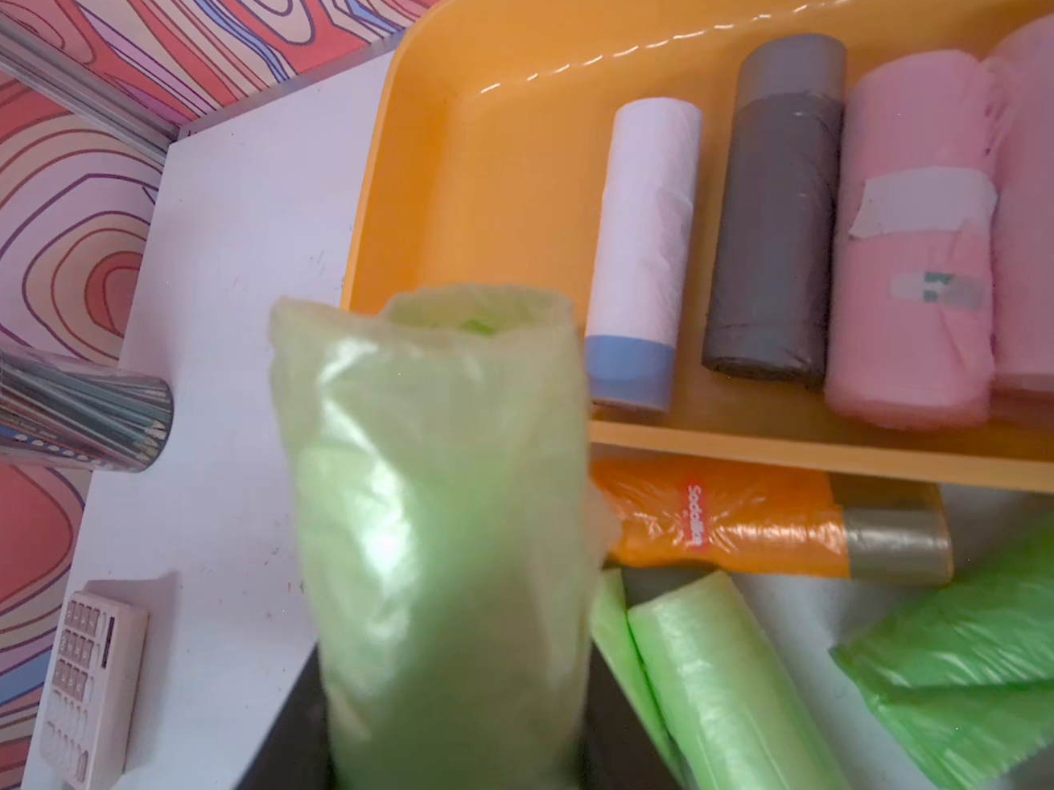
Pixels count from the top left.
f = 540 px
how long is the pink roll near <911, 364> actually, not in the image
Approximately 5.5 inches
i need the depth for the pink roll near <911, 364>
Approximately 7.8 inches
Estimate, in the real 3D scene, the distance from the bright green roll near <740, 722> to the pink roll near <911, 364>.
Approximately 5.4 inches
